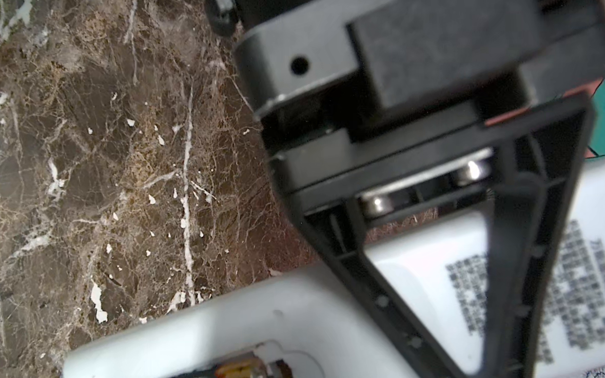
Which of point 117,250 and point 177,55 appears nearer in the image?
point 117,250

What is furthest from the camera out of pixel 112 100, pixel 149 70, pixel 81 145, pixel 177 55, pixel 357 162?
pixel 177 55

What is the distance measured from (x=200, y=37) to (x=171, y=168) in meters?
0.141

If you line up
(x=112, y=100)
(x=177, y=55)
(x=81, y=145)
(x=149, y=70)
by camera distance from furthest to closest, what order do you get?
(x=177, y=55)
(x=149, y=70)
(x=112, y=100)
(x=81, y=145)

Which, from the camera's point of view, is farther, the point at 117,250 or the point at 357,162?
the point at 117,250

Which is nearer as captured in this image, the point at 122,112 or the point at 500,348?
the point at 500,348

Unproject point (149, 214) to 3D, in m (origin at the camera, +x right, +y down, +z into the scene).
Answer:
(-0.141, 0.022, 0.294)

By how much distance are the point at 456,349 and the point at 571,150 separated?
0.054 metres

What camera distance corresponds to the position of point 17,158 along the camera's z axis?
0.236 m

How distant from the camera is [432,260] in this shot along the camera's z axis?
0.102 metres

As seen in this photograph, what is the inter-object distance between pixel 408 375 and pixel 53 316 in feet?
0.860

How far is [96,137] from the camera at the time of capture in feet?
0.905

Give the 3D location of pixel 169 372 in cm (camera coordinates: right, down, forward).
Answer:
(-4.1, 5.3, 9.8)

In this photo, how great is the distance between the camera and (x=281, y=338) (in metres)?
0.101

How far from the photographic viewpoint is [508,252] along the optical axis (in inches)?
3.80

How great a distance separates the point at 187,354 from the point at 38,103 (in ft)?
0.866

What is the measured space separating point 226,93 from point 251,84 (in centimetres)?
32.3

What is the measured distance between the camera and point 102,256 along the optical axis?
26.4 cm

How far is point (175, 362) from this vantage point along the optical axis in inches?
3.88

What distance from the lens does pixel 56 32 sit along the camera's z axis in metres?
0.269

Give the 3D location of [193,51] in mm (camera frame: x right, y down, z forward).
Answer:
(-117, -134, 350)

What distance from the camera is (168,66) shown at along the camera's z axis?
330 millimetres
